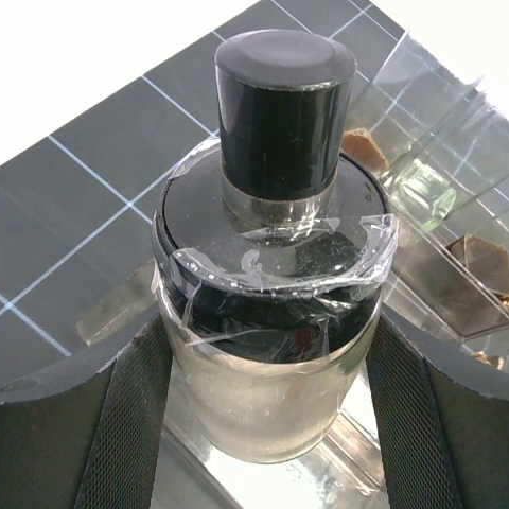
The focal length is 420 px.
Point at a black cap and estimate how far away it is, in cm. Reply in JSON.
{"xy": [283, 80], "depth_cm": 6.7}
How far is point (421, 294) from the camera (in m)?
0.385
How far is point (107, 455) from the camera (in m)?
0.084
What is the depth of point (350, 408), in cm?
31.9
